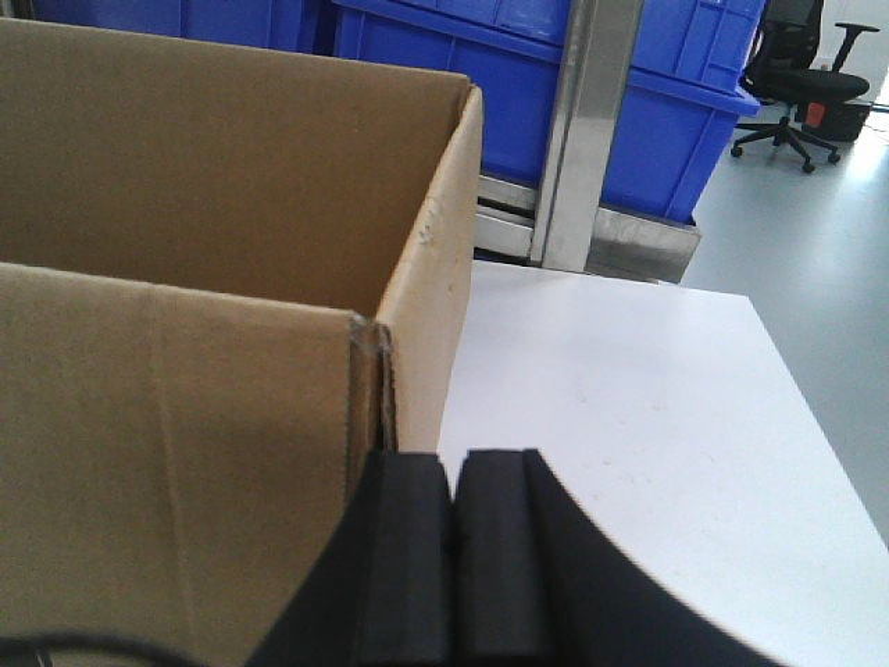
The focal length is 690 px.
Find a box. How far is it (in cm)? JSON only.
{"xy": [236, 225], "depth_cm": 45.6}
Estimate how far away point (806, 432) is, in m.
0.570
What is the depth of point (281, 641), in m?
0.069
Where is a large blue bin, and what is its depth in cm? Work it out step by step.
Position in the image: (674, 124)
Endpoints: (663, 216), (695, 85)
Size in the image = sqrt((695 - 663)^2 + (216 - 85)^2) = 135 px
Actual size ≈ 15.1 cm
Depth = focal length * actual size / size in the image = 690 * 15.1 / 135 = 77.2 cm
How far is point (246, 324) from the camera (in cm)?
16.3
